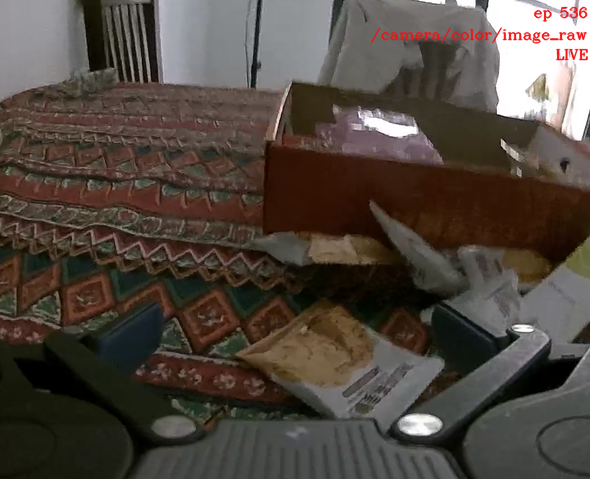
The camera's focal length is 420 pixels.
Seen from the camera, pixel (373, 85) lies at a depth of 1185 mm.
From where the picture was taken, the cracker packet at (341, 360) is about 196 mm away.
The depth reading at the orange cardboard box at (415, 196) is 275 mm.
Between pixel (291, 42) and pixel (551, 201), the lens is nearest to pixel (551, 201).
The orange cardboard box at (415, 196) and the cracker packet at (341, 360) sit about 130 mm from each other.
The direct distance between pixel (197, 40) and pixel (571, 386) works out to 1874 mm.
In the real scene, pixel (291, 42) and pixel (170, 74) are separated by 673 mm, point to point.
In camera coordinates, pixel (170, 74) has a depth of 1399 mm.
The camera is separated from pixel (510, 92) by 3418 mm.
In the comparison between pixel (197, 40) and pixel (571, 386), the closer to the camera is pixel (571, 386).
